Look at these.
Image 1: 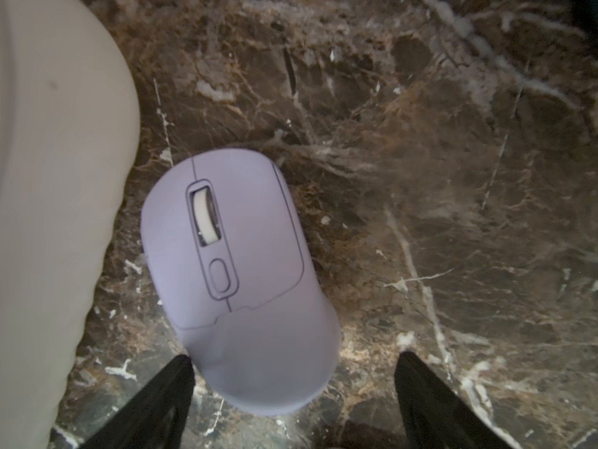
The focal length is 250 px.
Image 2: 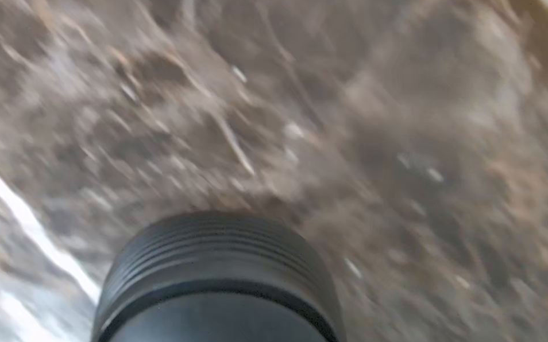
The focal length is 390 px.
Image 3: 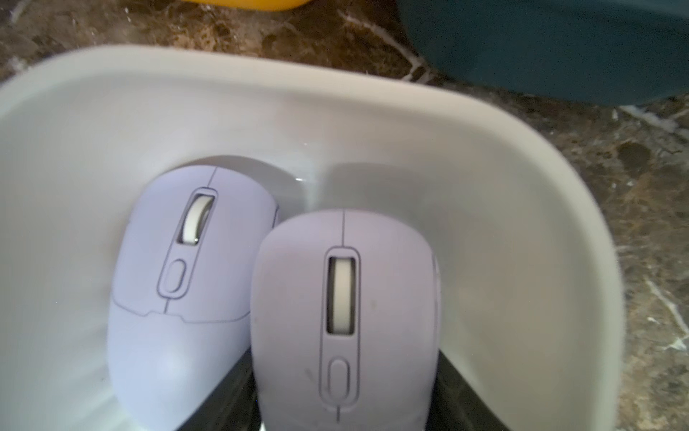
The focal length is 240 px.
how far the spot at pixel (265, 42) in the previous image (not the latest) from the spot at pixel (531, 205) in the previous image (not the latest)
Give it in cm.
8.4 centimeters
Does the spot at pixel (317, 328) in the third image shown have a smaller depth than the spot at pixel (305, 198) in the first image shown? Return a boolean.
True
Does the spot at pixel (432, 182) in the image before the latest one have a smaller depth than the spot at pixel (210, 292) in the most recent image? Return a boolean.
False
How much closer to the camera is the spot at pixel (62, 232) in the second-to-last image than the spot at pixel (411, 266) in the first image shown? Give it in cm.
2.6 centimeters
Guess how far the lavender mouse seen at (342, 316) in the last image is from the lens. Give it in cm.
6.5 centimeters
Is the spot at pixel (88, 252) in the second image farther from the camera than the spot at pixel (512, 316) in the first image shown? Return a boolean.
False
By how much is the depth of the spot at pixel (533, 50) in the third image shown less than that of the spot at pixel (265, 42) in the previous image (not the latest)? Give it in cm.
3.0 centimeters
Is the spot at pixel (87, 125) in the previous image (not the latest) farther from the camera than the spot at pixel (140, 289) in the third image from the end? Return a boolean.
False
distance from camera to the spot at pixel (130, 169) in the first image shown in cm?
10.8 centimeters
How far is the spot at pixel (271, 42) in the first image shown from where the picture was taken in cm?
10.1 centimeters
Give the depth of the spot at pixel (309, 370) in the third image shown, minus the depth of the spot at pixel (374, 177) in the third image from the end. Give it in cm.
-4.7 centimeters
